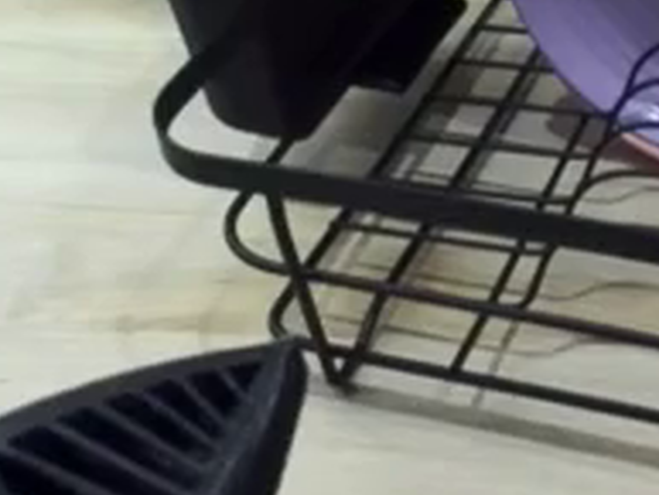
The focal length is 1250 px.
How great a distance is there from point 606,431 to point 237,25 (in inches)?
6.72

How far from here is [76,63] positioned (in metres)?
0.579

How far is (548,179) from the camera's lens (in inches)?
18.32

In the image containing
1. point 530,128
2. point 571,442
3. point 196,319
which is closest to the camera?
point 571,442

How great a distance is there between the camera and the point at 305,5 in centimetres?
44.0

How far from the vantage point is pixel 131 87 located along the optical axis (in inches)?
21.98

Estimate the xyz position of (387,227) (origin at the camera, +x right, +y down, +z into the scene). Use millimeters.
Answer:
(22, -7, 458)

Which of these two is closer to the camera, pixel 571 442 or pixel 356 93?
pixel 571 442

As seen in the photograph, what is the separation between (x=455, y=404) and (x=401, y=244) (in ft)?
0.276

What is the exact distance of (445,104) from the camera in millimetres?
515

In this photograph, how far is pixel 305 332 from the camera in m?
0.422

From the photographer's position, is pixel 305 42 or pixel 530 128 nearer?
pixel 305 42

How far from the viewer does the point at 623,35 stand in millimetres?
454

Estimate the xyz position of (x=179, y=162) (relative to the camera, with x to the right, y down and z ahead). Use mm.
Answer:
(-38, -22, 340)

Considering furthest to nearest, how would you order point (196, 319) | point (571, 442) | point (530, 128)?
point (530, 128)
point (196, 319)
point (571, 442)

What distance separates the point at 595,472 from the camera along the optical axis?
357 millimetres

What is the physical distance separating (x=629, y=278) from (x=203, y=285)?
0.148m

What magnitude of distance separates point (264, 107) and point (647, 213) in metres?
0.141

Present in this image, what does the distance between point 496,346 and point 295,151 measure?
141 mm

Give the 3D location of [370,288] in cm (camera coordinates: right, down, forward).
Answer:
(1.4, 1.3, 40.2)

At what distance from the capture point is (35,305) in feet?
1.491

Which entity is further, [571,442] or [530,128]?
[530,128]
